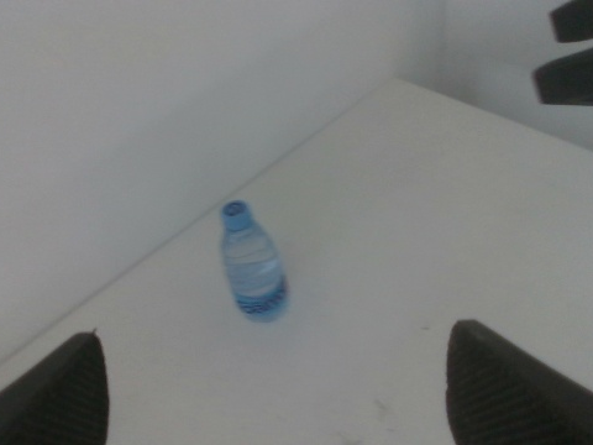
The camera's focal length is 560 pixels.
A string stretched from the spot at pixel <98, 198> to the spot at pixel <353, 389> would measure 14.7 in.
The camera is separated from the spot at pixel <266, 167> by 33.9 in.
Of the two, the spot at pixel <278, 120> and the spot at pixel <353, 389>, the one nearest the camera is the spot at pixel <353, 389>.
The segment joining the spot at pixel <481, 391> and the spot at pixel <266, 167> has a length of 30.2 in.
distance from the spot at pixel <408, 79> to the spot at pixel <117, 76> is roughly 22.7 in
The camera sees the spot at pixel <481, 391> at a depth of 4.1 in.
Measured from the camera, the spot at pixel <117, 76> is 23.9 in away.
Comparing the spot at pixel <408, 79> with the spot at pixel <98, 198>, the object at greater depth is the spot at pixel <408, 79>.
